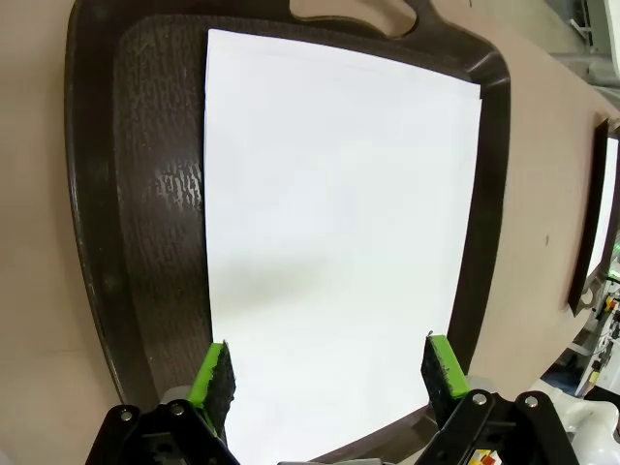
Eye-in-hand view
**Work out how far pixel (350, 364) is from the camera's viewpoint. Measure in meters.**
0.247 meters

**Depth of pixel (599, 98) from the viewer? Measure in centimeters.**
46.3 centimeters

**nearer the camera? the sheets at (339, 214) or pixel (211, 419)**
pixel (211, 419)

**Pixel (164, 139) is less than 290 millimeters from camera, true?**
yes

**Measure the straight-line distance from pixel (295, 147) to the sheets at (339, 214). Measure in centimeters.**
4.9 centimeters

